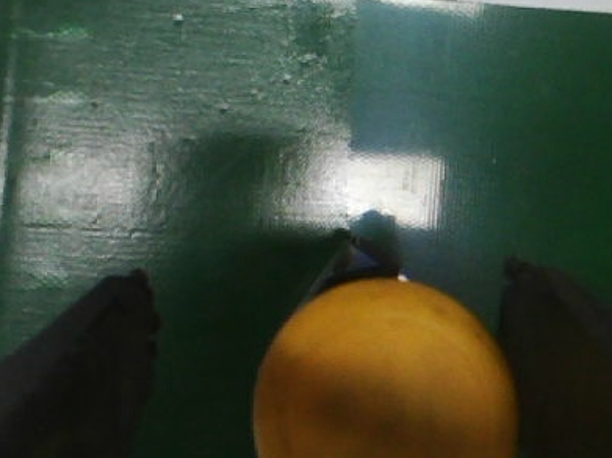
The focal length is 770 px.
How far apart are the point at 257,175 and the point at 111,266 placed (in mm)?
41

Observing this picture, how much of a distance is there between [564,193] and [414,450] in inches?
4.13

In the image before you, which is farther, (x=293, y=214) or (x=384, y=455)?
(x=293, y=214)

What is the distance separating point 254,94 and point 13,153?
2.31 inches

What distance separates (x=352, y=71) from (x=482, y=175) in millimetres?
42

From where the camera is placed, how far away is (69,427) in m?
0.086

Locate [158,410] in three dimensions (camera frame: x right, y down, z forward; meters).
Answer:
(-0.035, 0.043, 0.191)

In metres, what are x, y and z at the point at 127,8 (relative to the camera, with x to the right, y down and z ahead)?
(-0.043, -0.053, 0.183)

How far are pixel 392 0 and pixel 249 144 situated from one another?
1.99 inches

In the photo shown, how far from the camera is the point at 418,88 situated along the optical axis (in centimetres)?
19.0

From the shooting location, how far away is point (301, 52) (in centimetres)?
18.7

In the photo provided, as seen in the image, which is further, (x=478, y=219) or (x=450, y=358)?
(x=478, y=219)

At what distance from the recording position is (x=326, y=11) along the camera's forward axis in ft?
0.613

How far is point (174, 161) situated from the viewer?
0.615 feet

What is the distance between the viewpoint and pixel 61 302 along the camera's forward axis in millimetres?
188

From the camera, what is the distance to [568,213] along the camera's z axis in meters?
0.195

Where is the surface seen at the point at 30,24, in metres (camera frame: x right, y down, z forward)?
(-0.066, -0.049, 0.182)

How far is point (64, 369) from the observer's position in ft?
0.281

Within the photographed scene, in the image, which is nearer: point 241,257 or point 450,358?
point 450,358

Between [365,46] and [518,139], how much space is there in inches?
1.79

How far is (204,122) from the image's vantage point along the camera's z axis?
187 mm
